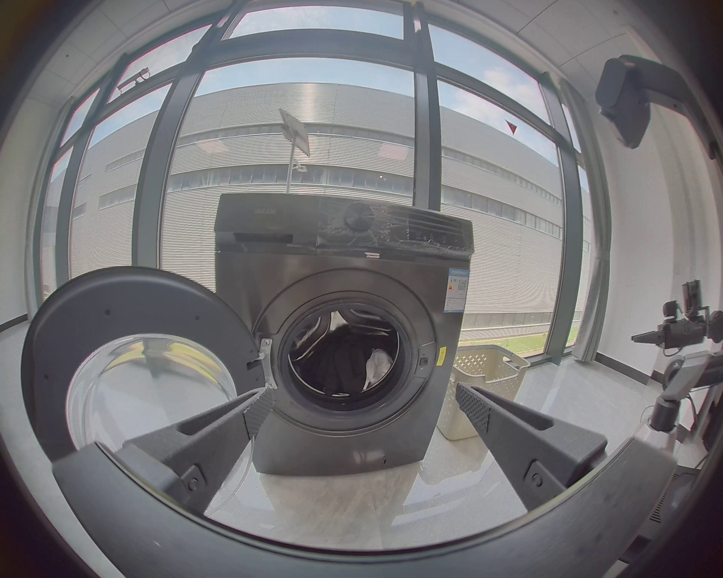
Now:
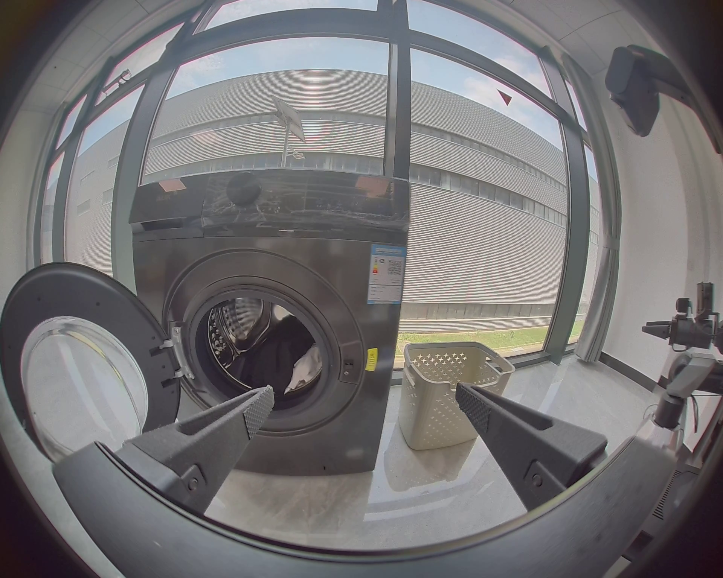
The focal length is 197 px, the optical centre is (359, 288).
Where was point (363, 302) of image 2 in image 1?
[440, 311]
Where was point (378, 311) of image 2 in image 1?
[449, 318]
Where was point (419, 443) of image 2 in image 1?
[455, 433]
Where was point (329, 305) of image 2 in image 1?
[417, 314]
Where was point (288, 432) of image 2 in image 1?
[362, 429]
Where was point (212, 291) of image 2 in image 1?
[315, 304]
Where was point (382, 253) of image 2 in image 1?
[455, 275]
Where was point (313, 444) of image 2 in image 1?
[381, 439]
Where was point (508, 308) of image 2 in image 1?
[514, 316]
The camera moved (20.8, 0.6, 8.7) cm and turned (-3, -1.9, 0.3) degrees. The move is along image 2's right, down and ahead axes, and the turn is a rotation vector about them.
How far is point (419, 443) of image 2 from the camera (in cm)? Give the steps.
Same point in image 1: (455, 433)
Lens distortion: too large to triangulate
Depth ≈ 58.6 cm
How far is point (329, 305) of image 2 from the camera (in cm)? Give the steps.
Same point in image 1: (417, 314)
Lens distortion: small
Corrected for the turn = (417, 314) rotated by (3, 1.9, -0.3) degrees = (424, 303)
Shift in x = 424 − 329 = 95 px
Pixels from centre = 424 − 359 = 65 px
Depth = (focal length × move right − pixels from centre × move ahead) / shift = (197 × 20.8 − 65 × 8.7) / 95 = (4097.6 − 565.5) / 95 = 3532.1 / 95 = 37.2 cm
